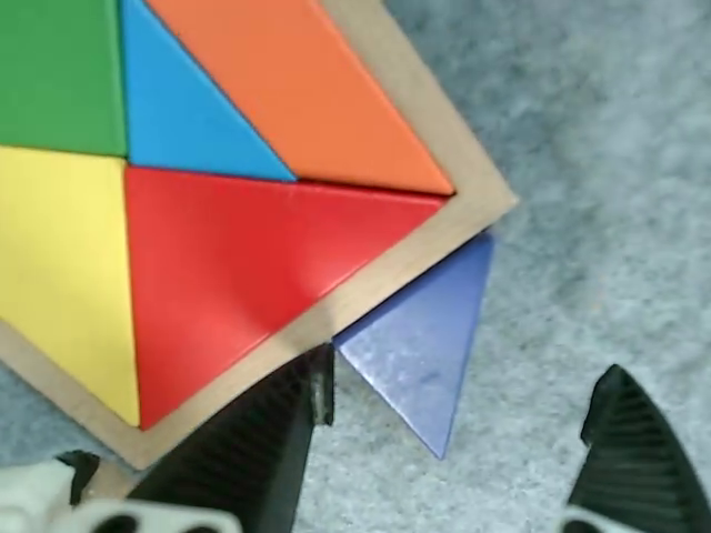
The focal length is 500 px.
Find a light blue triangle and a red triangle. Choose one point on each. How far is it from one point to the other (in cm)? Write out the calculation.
Light blue triangle: pixel (182, 117), depth ~ 10.0 cm
Red triangle: pixel (244, 271), depth ~ 11.2 cm
Offset in the image plane ~ 3.2 cm
Depth offset = 11.2 - 10.0 = 1.2 cm
Distance = sqrt(offset in the image plane**2 + depth offset**2) = sqrt(3.2**2 + 1.2**2) = 3.4 cm
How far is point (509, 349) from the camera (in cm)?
13.4
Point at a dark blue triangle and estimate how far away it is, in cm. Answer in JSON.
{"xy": [428, 332], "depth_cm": 12.1}
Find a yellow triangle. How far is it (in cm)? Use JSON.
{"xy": [56, 278], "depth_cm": 11.2}
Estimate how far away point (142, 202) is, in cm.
10.6
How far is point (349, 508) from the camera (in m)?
0.152
